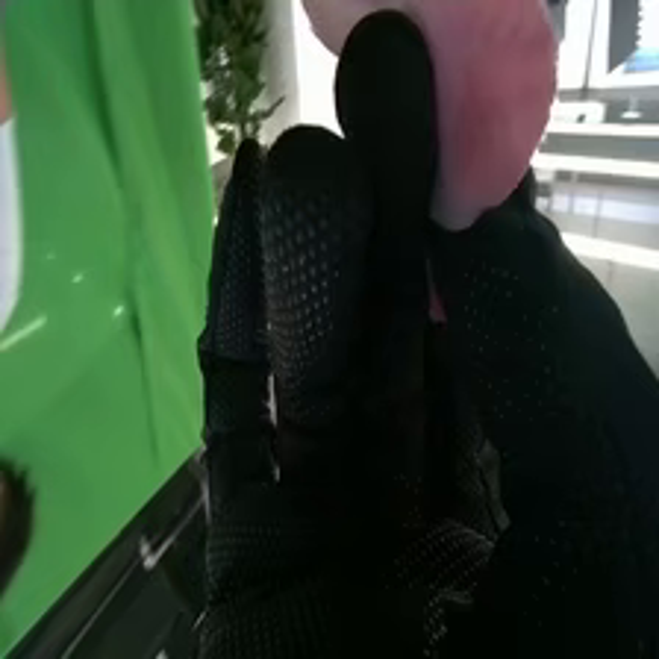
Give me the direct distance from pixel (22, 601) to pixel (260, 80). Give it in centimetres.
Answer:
Approx. 265.4 centimetres.
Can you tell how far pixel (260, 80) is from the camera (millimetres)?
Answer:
Approx. 3020 millimetres.
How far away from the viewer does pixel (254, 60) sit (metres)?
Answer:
Approx. 2.925 metres.
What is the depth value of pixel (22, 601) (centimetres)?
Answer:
Approx. 105.9 centimetres.
